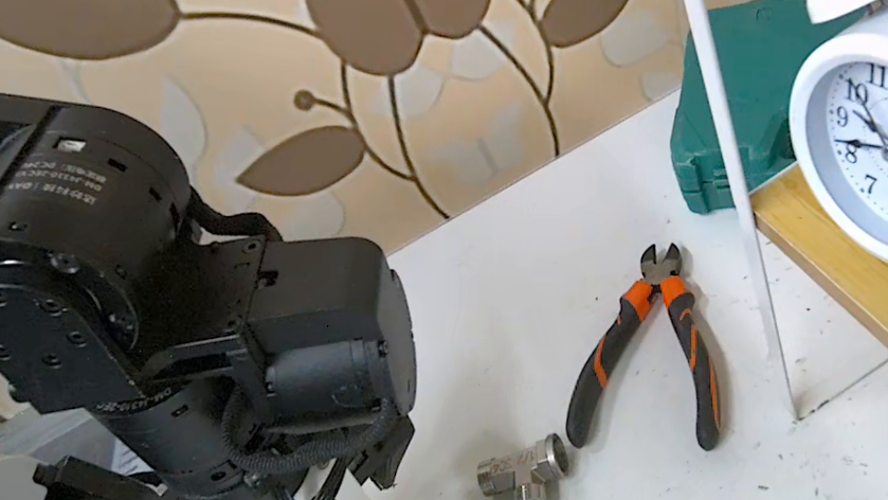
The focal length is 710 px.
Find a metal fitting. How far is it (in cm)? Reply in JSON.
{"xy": [522, 475], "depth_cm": 42.6}
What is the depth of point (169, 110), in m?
0.578
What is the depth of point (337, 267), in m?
0.233
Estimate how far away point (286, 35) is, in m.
0.573
